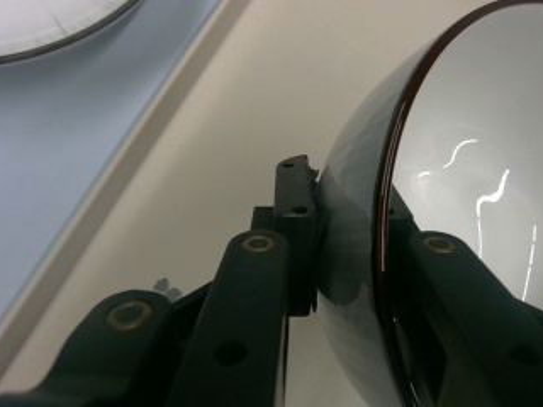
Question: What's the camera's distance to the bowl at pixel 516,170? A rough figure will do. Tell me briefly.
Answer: About 151 mm from the camera.

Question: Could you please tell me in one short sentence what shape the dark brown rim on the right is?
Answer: The dark brown rim is curved, like part of a circle.

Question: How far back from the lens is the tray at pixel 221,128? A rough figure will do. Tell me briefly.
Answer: Around 171 mm.

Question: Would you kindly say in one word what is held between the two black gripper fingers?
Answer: Bowl

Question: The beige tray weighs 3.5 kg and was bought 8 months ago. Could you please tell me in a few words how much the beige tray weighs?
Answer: It weighs 3.5 kg.

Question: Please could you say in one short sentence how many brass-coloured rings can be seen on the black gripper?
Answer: There are three brass-coloured rings on the gripper.

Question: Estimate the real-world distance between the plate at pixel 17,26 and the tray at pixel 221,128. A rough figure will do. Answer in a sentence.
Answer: It's about 89 mm.

